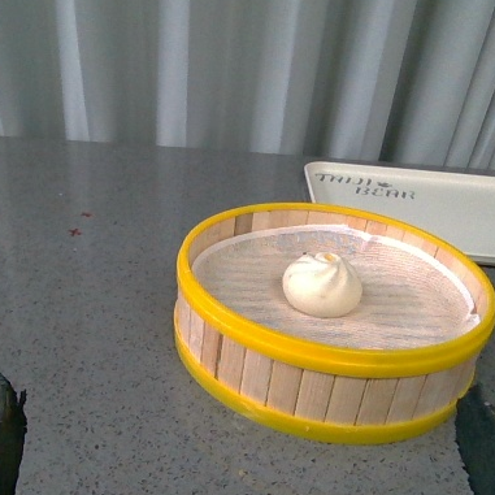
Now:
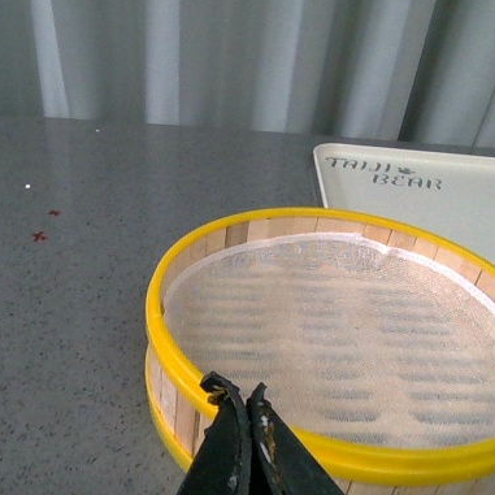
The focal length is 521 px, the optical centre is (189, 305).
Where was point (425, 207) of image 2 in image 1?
[401, 213]
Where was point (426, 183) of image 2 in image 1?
[402, 194]
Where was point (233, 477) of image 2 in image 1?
on the gripper
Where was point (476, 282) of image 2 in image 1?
[434, 256]
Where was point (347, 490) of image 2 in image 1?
[332, 383]
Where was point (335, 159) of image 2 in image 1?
[323, 174]
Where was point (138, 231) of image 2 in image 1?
[158, 229]
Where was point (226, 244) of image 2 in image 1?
[235, 232]
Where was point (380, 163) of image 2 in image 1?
[362, 178]
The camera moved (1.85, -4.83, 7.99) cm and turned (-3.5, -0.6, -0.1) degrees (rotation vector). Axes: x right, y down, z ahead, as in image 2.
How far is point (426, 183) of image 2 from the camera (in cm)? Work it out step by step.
Same point in image 1: (402, 194)
Lens distortion: small
Without the rotation = (402, 194) rotated by (3.5, 0.6, 0.1) degrees = (412, 160)
Parallax in y = 160 - 183 = -23 px
Pixels from centre = 160 - 305 = -145 px
Depth = (focal length * move down - pixels from centre * move ahead) / parallax = (521 * (-4.83) - (-145) * 7.99) / (-23) = (-2516.43 - (-1158.55)) / (-23) = -1357.88 / (-23) = 59.0 cm
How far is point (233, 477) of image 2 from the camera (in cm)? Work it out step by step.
Same point in image 1: it moves with the camera, so can't triangulate
Depth by eye ≈ 7.5 cm
